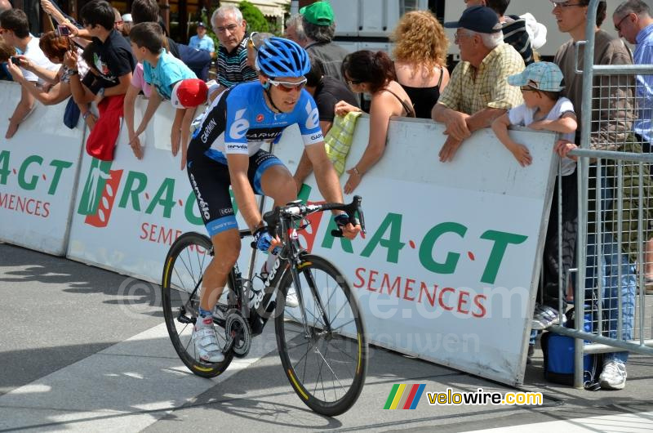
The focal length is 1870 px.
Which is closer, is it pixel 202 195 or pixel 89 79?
pixel 202 195

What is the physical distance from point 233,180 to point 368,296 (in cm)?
298

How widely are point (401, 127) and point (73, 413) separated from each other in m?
3.62

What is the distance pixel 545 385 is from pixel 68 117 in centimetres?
825

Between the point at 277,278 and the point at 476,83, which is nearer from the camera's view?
the point at 277,278

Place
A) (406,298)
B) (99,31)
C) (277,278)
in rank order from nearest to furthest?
(277,278) → (406,298) → (99,31)

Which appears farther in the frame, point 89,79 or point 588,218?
point 89,79

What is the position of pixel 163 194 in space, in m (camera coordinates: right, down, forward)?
(-1.42, -0.20, 16.25)

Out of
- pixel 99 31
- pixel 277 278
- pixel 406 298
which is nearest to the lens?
pixel 277 278

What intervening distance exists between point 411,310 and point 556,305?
107 centimetres

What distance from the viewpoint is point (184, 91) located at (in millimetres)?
14742

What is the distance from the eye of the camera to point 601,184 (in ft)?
36.1

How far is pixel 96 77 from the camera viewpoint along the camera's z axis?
17531 millimetres

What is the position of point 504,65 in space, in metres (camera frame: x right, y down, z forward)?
(1.15, -0.97, 12.04)

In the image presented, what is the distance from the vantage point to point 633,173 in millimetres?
10945

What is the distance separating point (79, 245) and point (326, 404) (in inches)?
326

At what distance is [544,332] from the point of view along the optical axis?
11.6m

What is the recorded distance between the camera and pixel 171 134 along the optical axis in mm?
16156

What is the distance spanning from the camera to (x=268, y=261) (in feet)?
36.5

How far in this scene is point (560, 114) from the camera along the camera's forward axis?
429 inches

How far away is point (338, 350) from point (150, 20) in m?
8.67

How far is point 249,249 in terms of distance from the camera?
1469 cm

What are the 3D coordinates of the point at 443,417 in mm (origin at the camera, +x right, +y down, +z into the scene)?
(631, 1079, 10047)
